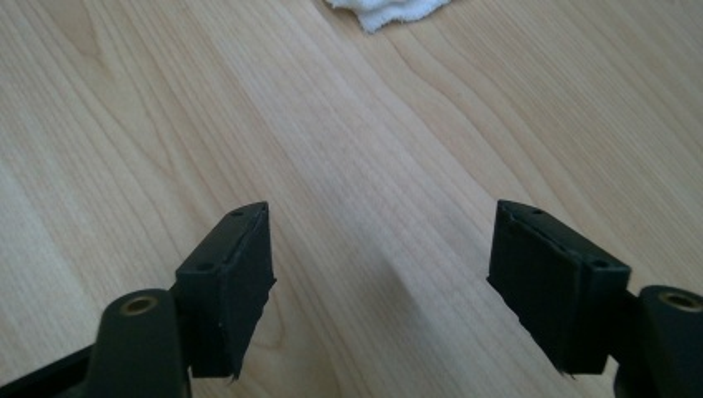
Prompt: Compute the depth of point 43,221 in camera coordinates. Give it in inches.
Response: 4.3

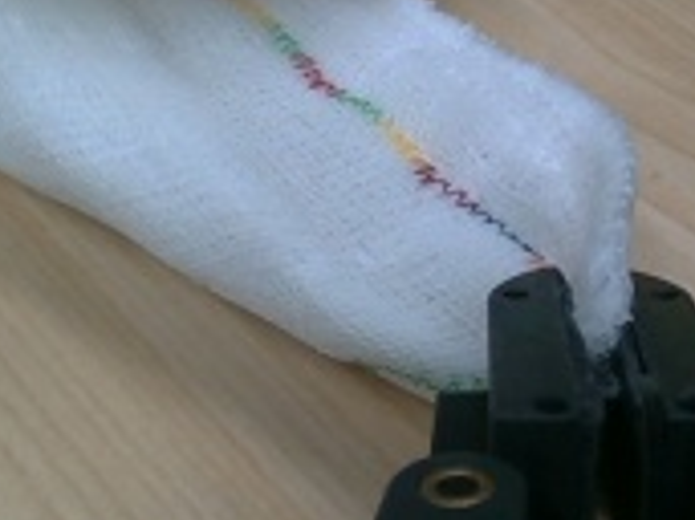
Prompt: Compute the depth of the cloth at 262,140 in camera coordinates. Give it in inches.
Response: 4.8

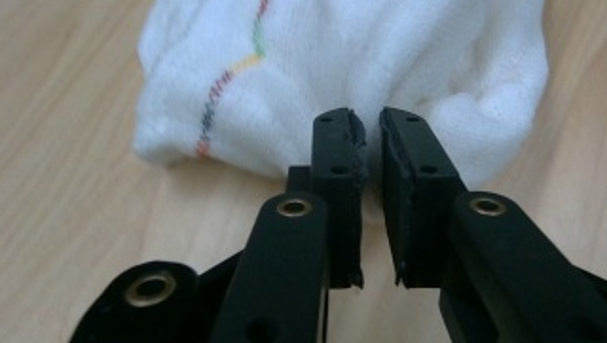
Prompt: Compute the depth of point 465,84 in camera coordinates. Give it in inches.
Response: 4.9

